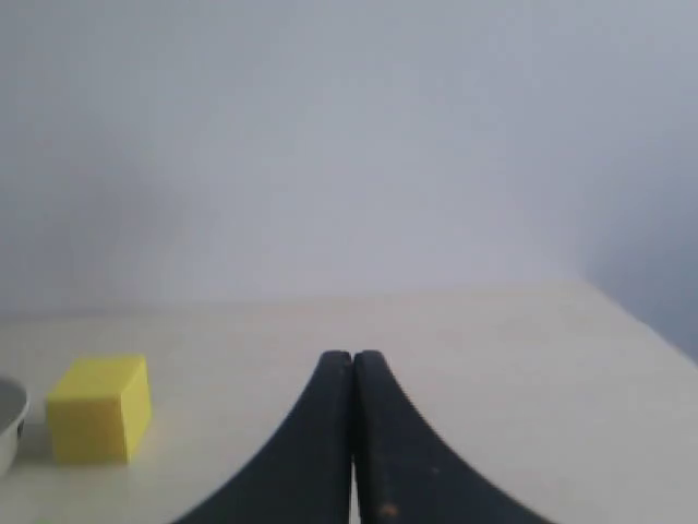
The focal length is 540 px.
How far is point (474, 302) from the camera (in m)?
0.67
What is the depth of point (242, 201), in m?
0.66
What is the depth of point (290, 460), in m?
0.07
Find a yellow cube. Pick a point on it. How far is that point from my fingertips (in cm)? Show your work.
Where the fingertips would meet: at (354, 391), depth ≈ 12.0 cm
Yellow cube: at (98, 406), depth ≈ 41.0 cm
Ahead = object depth − fingertip depth = 41.0 − 12.0 = 29.0 cm
Right of the fingertips ≈ -18.9 cm
Down from the fingertips ≈ 9.2 cm
Total distance = √(ahead² + right² + down²) = √(29.0² + (-18.9)² + 9.2²) = 35.8 cm
